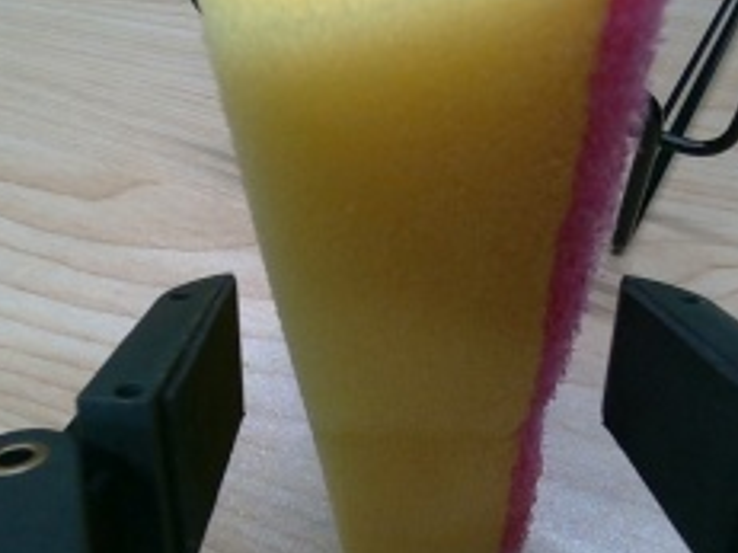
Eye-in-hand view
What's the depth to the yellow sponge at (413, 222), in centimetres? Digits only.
5.5
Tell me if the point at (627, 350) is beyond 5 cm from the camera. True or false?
true
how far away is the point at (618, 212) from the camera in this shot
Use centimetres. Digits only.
15.9
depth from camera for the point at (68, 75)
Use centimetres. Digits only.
24.5
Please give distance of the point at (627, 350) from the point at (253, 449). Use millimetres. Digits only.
80
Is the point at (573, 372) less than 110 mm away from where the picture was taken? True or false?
false
